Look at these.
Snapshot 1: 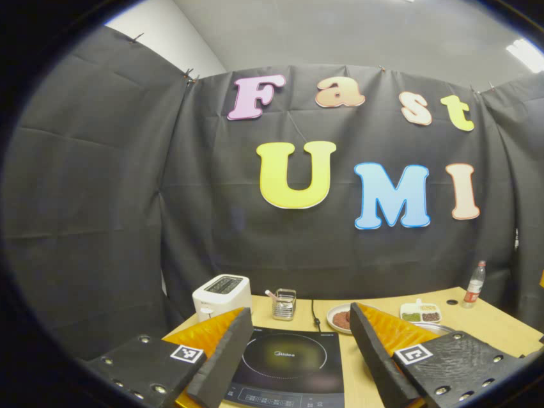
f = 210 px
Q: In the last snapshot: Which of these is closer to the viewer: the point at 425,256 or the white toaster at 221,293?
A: Checking the point at 425,256 against the white toaster at 221,293, the one with less depth is the white toaster at 221,293.
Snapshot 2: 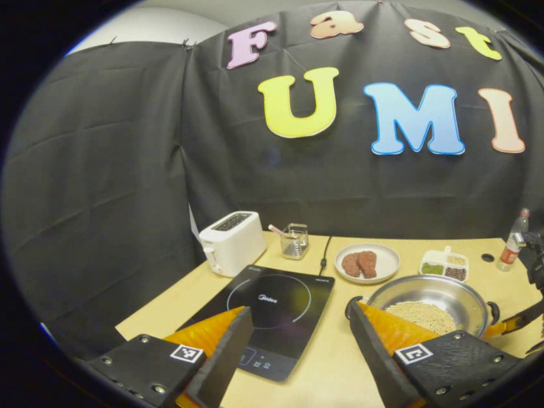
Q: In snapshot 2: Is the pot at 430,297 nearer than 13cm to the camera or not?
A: no
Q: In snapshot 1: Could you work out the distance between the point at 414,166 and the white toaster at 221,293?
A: The point at 414,166 and the white toaster at 221,293 are 98.4cm apart.
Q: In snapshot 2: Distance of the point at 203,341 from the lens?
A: Looking through the camera, the point at 203,341 is about 8.8cm away.
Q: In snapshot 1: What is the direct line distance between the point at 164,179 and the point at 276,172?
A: The point at 164,179 and the point at 276,172 are 59.8cm apart.
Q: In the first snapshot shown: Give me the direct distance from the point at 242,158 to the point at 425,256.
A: Going straight from the point at 242,158 to the point at 425,256 covers 99.9cm.
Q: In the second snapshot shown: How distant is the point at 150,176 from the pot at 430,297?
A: The 3D distance between the pot at 430,297 and the point at 150,176 comes to 121.6cm.
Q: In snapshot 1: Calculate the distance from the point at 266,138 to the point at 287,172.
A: The segment joining the point at 266,138 and the point at 287,172 has a length of 22.0cm.
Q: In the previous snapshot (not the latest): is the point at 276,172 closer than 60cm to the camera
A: no
